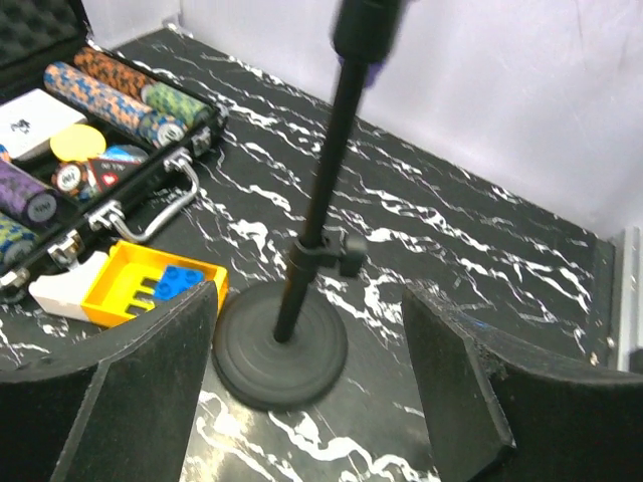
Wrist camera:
how far between pixel (566, 142) and pixel (142, 115)
Answer in centimetres. A rough figure will do.
Answer: 49 cm.
Of pixel (485, 339) and pixel (566, 142), which is a longer way from the camera?
Answer: Pixel (566, 142).
Give me the depth of pixel (142, 115). Answer in centimetres. A rough figure will do.
Answer: 42 cm.
Of pixel (87, 74) and pixel (18, 320), is the latter farther from the camera? True or false?
Answer: False.
Along the optical axis, what's the offset from pixel (203, 365) to pixel (52, 348) (centimetres)? A rough figure will do.
Answer: 17 cm.
